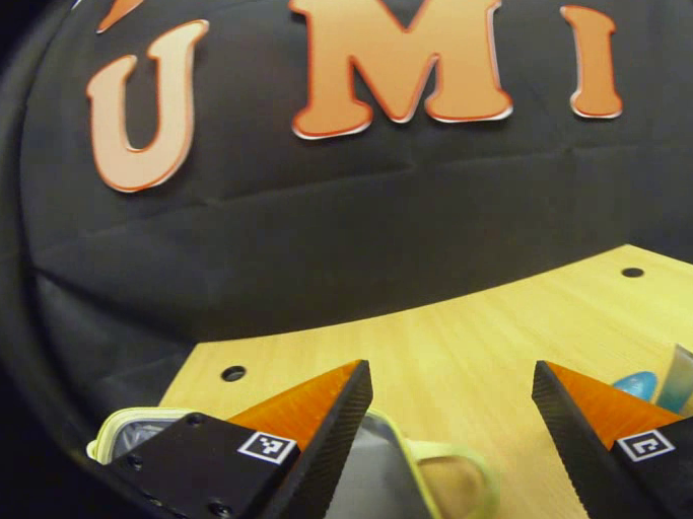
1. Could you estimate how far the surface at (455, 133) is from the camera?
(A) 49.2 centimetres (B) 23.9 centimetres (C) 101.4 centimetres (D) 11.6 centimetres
(A)
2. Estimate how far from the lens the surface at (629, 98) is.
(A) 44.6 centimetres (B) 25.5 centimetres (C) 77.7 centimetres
(A)
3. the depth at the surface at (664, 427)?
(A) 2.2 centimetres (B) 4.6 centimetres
(B)
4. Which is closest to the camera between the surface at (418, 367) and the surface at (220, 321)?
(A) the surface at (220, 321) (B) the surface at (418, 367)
(B)
